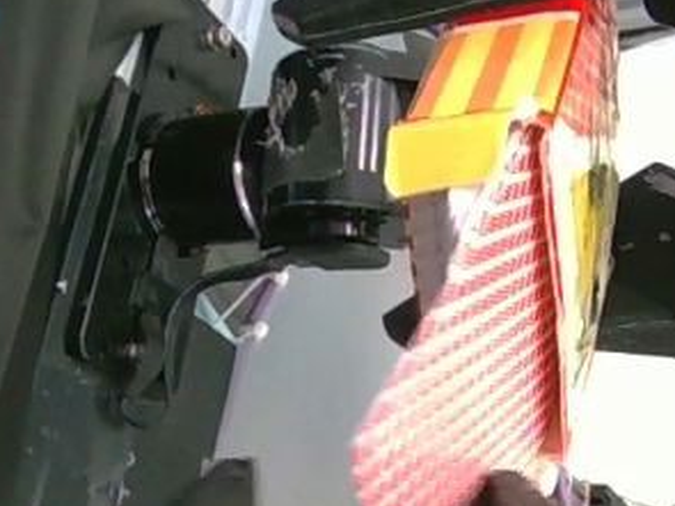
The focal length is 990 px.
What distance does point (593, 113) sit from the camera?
0.159 meters

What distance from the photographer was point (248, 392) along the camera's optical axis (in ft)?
1.781

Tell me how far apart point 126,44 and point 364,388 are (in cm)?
29.0

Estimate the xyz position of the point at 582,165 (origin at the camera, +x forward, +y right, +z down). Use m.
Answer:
(0.153, 0.038, -0.013)

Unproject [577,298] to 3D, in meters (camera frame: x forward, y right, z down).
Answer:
(0.159, 0.039, 0.008)

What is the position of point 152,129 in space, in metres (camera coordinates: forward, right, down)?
(0.475, -0.086, -0.056)

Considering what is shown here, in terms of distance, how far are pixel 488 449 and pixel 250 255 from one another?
0.386 meters

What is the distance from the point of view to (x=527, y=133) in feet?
0.414

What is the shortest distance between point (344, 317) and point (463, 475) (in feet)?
1.697

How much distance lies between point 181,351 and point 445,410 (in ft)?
1.253

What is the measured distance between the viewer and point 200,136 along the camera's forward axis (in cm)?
45.7

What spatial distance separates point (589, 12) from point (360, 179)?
24.3 centimetres

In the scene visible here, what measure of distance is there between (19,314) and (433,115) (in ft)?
1.013

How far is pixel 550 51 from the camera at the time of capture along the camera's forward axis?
14.0cm

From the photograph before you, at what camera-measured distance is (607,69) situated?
17.2cm

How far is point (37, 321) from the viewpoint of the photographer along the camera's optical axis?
413mm

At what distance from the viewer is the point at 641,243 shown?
0.202m

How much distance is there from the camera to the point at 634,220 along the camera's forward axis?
0.684 feet
